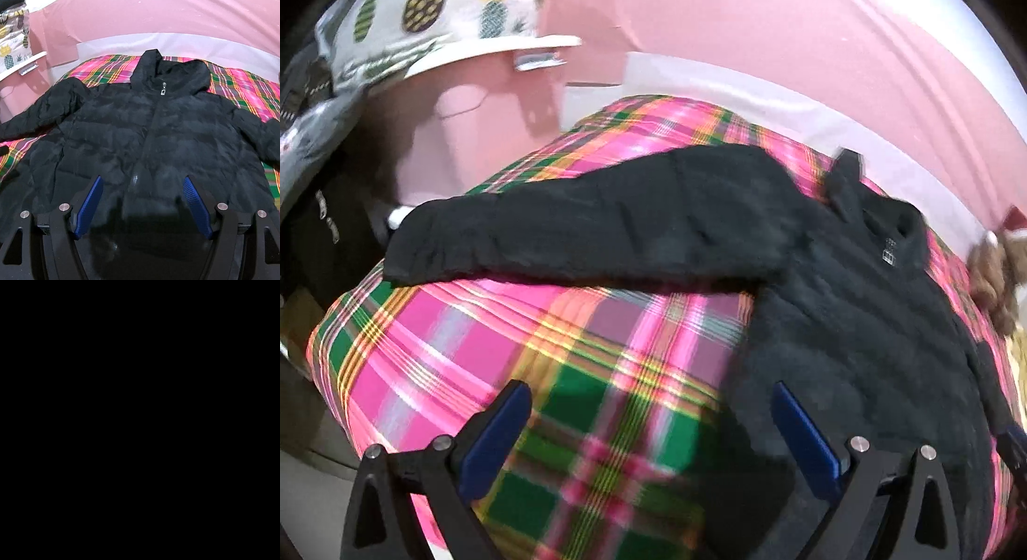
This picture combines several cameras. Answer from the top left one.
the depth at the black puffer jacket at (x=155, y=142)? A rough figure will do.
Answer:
26 cm.
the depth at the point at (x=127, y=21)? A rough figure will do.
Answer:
66 cm.
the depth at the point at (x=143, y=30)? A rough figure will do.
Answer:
68 cm.
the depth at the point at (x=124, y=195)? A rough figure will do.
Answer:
18 cm.
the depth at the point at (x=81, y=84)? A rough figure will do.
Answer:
37 cm.
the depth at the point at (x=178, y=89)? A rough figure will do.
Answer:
40 cm.
